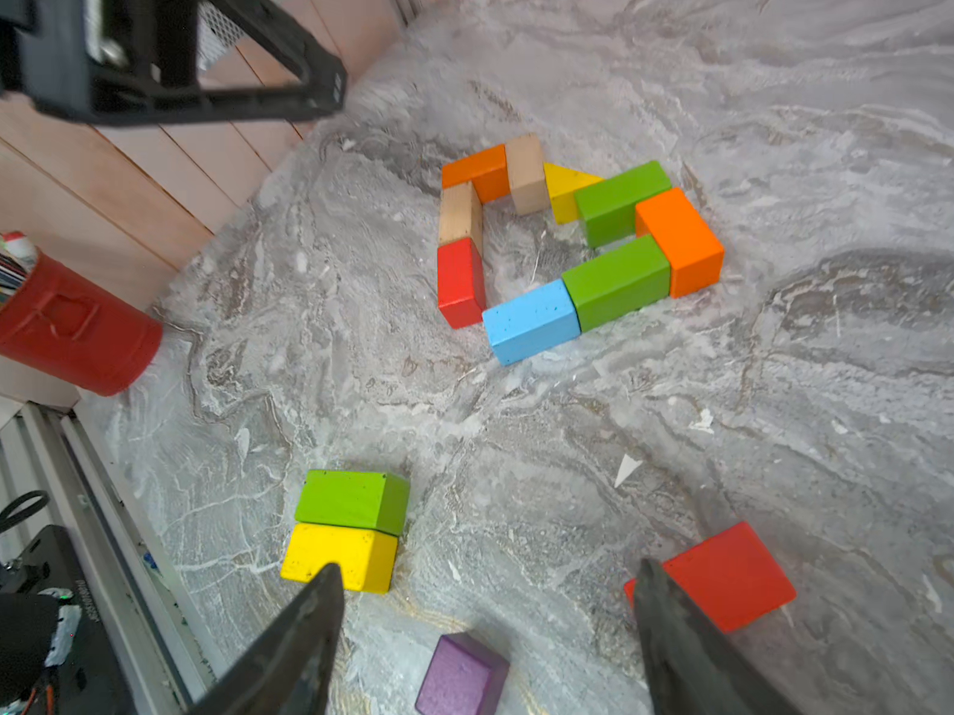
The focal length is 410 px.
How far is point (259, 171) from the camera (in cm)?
58.0
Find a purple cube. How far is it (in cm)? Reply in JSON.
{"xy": [461, 689], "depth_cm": 17.8}
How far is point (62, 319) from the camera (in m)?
0.37
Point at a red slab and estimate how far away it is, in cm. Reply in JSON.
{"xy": [727, 572], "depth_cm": 16.7}
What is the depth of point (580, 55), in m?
0.43
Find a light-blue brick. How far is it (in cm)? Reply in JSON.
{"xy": [529, 322], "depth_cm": 25.9}
